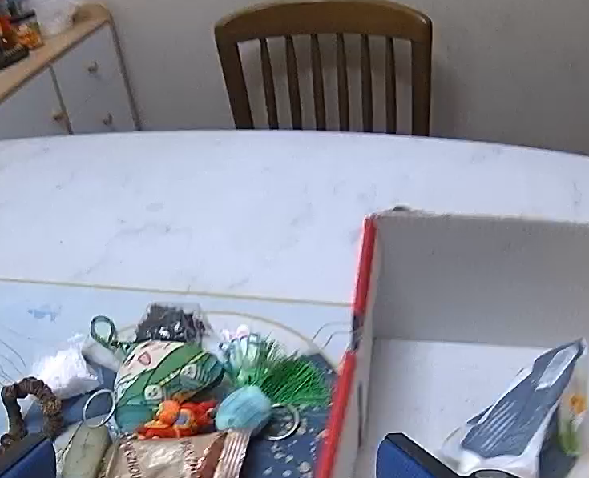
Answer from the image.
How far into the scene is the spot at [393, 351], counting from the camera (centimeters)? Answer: 43
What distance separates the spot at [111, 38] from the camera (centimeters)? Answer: 135
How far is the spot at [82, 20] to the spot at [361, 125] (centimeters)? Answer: 70
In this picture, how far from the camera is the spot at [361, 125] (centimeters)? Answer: 133
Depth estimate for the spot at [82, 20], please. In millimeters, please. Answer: 1310
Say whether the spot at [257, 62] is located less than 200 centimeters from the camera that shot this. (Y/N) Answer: Y.
